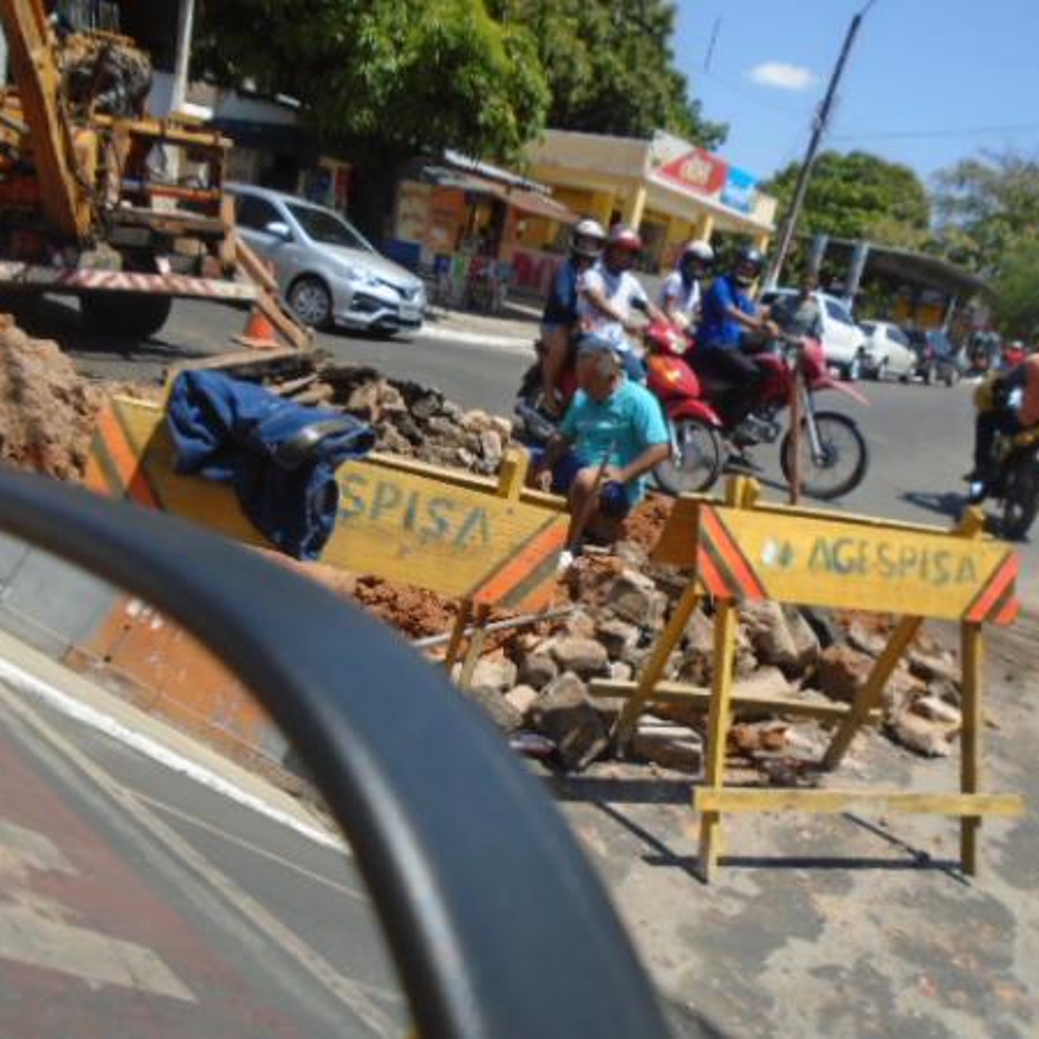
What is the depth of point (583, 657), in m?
4.891
